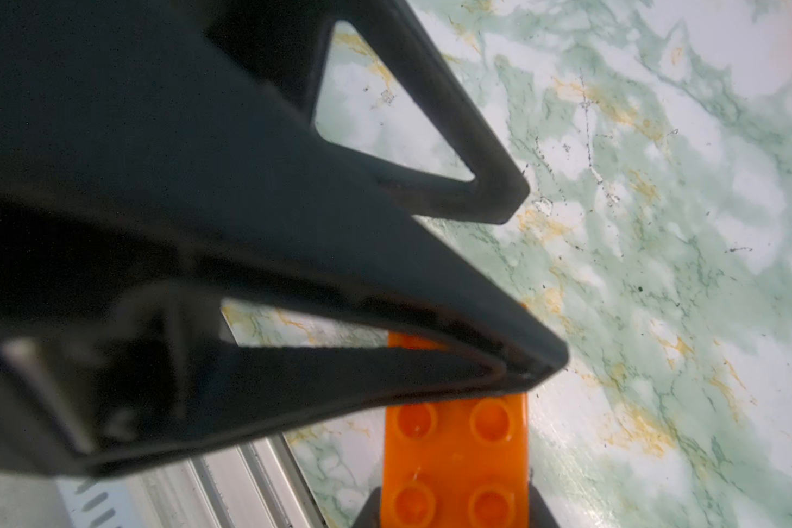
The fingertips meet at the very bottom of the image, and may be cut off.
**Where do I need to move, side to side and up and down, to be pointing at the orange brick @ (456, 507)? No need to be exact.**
Left by 0.00 m / up by 0.02 m

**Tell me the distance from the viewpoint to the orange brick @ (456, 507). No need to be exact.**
0.08 m

